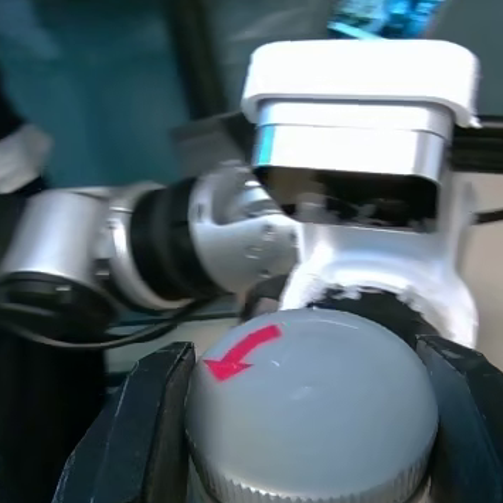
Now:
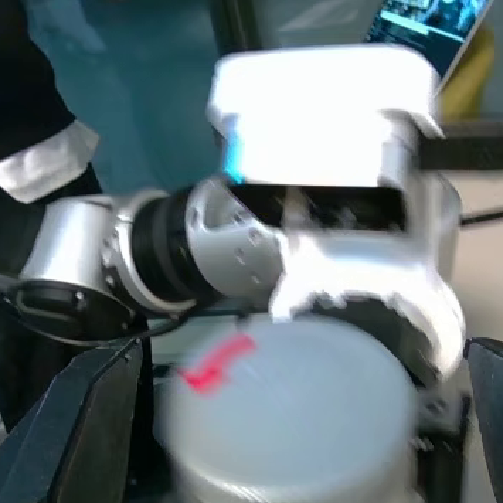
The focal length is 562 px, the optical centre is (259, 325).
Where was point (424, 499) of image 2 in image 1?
hidden
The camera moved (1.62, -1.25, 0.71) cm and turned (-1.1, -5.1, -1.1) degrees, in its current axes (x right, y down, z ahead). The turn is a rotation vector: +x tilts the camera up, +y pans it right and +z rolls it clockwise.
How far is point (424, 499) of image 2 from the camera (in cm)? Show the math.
In image 1: hidden, so can't triangulate
Depth ≈ 15.2 cm
